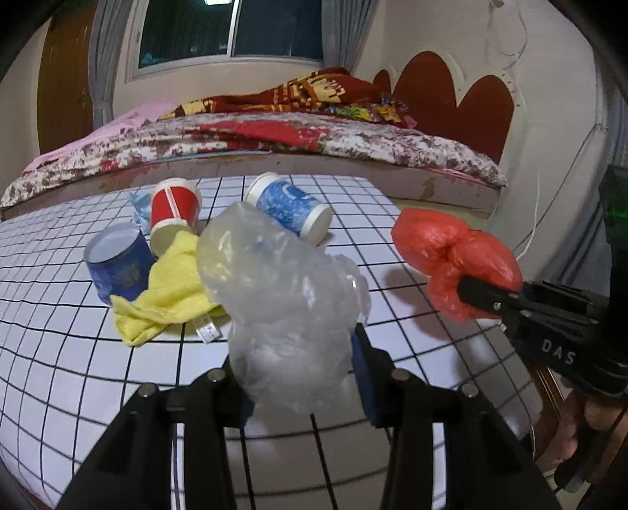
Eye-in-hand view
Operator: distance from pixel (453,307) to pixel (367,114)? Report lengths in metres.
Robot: 1.300 m
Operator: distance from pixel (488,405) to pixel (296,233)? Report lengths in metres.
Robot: 0.220 m
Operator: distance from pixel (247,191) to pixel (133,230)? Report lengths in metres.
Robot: 0.130 m
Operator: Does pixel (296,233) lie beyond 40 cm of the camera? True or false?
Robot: false
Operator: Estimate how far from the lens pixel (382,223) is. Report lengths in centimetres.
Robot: 33.7 cm
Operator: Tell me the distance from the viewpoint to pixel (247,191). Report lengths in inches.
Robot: 9.8 in
